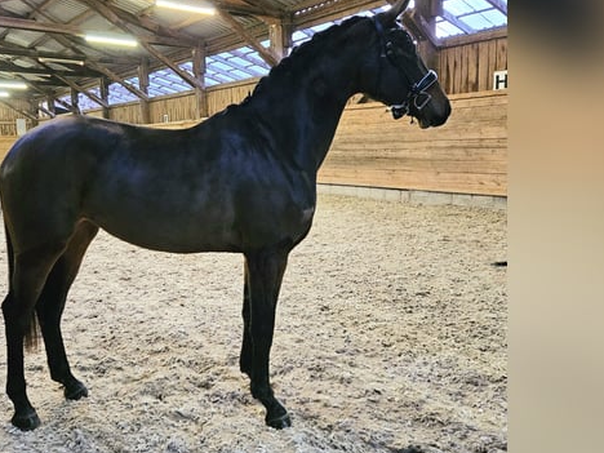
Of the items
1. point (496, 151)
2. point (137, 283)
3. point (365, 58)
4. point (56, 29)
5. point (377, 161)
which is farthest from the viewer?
point (56, 29)

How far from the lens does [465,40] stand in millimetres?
6827

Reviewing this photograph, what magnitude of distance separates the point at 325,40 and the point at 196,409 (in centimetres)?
142

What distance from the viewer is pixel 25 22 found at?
31.8ft

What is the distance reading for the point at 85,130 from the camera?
1570mm

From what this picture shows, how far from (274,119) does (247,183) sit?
11.1 inches

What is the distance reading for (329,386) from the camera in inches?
73.7

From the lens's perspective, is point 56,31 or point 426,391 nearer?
point 426,391

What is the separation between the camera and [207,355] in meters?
2.06

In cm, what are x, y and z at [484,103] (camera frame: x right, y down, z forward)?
(201, -140, 560)

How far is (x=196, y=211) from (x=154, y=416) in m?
0.71

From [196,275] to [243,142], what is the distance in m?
1.92

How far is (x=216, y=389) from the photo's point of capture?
179cm

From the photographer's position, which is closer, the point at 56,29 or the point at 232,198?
the point at 232,198

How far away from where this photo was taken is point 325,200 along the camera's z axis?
6.91m

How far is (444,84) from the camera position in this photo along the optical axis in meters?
7.16

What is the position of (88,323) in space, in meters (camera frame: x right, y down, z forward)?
(-1.12, 0.51, 2.35)

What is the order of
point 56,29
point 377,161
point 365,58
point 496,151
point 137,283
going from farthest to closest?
point 56,29 > point 377,161 > point 496,151 > point 137,283 > point 365,58

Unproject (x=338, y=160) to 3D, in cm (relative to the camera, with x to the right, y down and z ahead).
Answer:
(52, -102, 726)

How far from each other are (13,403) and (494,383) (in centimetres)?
176

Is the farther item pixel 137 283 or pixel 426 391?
pixel 137 283

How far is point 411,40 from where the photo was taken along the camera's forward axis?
1819mm

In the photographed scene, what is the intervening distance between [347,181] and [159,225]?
5.80 meters
